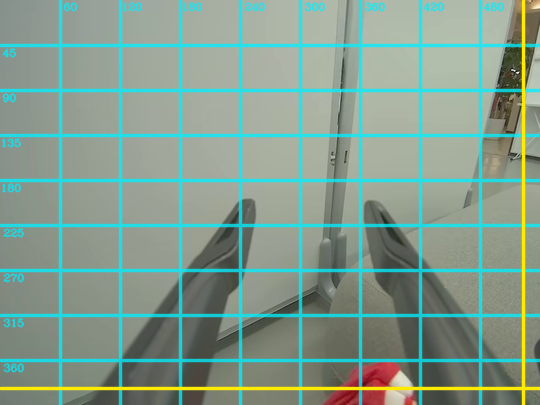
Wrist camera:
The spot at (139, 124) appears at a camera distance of 46.5 cm.
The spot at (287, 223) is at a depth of 72.0 cm.
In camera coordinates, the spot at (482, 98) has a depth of 106.2 cm.
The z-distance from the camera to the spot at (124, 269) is 53.4 cm.
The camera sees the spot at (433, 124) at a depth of 92.9 cm.
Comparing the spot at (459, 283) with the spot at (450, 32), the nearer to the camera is the spot at (459, 283).
